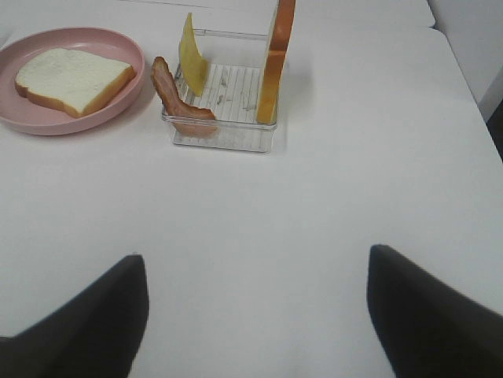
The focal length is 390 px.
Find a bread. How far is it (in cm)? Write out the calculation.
Location: (74, 82)
Endpoints: (20, 68), (116, 94)
Apparent size = √((116 - 20)² + (94 - 68)²) = 99 px
Real size ≈ 12.8 cm
Distance from the camera = focal length × real size / apparent size = 390 × 12.8 / 99 = 50.4 cm
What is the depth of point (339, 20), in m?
0.67
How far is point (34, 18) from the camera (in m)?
0.63
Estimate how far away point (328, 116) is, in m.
0.52
